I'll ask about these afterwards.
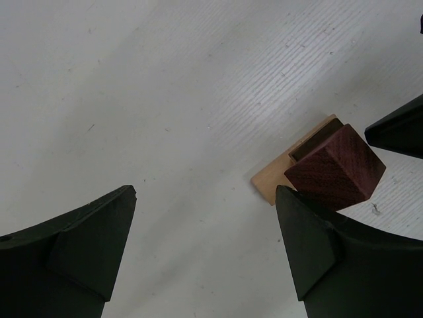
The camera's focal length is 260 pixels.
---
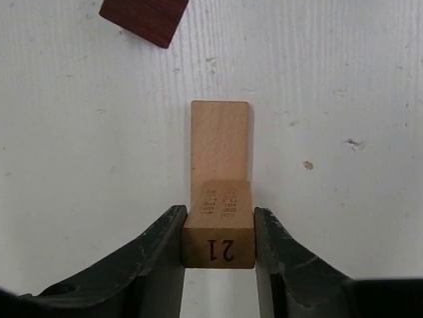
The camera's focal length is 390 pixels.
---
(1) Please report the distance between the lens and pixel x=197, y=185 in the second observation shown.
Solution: 210 millimetres
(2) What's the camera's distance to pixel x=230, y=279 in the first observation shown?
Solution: 246 millimetres
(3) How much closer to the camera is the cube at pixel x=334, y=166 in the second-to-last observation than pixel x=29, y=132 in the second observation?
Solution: 120 millimetres
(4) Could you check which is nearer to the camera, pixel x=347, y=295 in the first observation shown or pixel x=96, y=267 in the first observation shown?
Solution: pixel x=347, y=295 in the first observation shown
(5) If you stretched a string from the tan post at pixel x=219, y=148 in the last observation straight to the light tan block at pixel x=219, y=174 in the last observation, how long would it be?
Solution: 14 millimetres
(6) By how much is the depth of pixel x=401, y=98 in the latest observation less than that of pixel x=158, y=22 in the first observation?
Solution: 47 millimetres
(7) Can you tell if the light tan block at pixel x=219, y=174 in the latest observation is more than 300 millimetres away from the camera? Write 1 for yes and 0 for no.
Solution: 0
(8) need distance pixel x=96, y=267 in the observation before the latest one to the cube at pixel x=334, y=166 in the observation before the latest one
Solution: 109 millimetres
